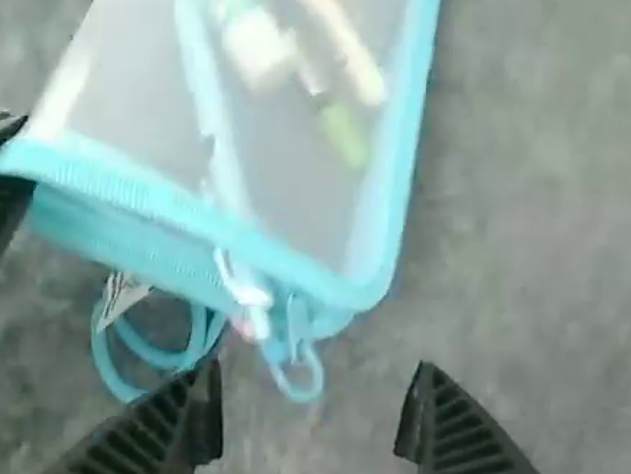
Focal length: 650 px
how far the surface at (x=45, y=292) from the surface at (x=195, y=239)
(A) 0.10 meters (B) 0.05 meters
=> (A) 0.10 meters
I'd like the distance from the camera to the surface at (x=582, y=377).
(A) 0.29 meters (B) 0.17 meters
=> (A) 0.29 meters
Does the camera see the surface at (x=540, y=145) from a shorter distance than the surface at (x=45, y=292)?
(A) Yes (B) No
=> (B) No
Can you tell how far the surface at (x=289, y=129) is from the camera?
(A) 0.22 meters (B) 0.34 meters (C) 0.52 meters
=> (A) 0.22 meters
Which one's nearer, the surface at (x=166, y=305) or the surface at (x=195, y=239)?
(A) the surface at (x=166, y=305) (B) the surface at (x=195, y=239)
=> (B) the surface at (x=195, y=239)
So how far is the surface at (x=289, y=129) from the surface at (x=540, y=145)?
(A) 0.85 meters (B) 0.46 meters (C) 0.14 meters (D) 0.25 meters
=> (C) 0.14 meters
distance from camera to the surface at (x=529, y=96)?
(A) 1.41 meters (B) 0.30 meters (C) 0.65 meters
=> (B) 0.30 meters
